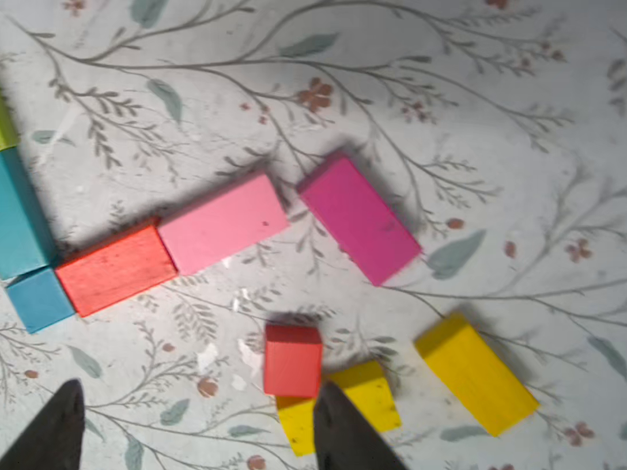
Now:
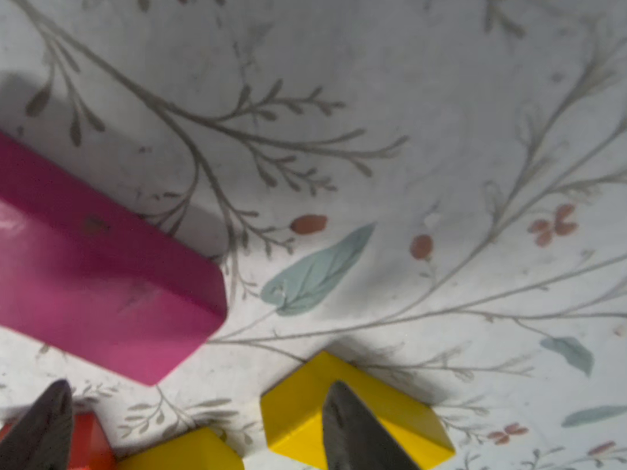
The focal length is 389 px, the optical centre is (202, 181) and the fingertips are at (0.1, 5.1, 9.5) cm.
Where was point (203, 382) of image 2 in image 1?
[383, 319]
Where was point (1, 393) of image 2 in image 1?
[276, 298]
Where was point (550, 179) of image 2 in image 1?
[572, 222]
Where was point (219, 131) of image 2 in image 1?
[423, 171]
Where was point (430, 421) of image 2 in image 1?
[523, 398]
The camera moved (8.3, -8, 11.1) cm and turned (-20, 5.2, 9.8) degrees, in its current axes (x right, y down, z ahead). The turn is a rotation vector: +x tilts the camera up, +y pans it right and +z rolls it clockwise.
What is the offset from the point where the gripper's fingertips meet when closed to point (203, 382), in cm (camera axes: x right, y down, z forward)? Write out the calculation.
In image 1: (383, 319)
Lens distortion: small
With the camera's turn undone = (383, 319) rotated by (20, -5.2, -9.8) degrees = (342, 149)
Parallax in y = 149 - 382 = -233 px
Pixels from centre = 149 - 181 = -32 px
Depth = (focal length * move down - pixels from centre * move ahead) / parallax = (389 * (-8) - (-32) * 11.1) / (-233) = (-3112 - (-355.2)) / (-233) = -2756.8 / (-233) = 11.8 cm
Right of the camera ≈ 0.0 cm
Down from the camera ≈ 5.7 cm
Offset = (right, down, depth) - fingertips = (0.0, 5.7, 11.8) - (0.1, 5.1, 9.5) = (-0.1, 0.6, 2.3) cm
Between the fingers? no
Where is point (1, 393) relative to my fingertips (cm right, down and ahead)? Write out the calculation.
In image 1: (276, 298)
Lens distortion: small
With the camera's turn undone = (276, 298) rotated by (20, -5.2, -9.8) degrees = (244, 148)
Parallax in y = 148 - 393 = -245 px
Pixels from centre = 148 - 181 = -33 px
Depth = (focal length * move down - pixels from centre * move ahead) / parallax = (389 * (-8) - (-33) * 11.1) / (-245) = (-3112 - (-366.3)) / (-245) = -2745.7 / (-245) = 11.2 cm
Right of the camera ≈ -5.8 cm
Down from the camera ≈ 5.7 cm
Offset = (right, down, depth) - fingertips = (-5.8, 5.7, 11.2) - (0.1, 5.1, 9.5) = (-5.9, 0.6, 1.7) cm
Between the fingers? no
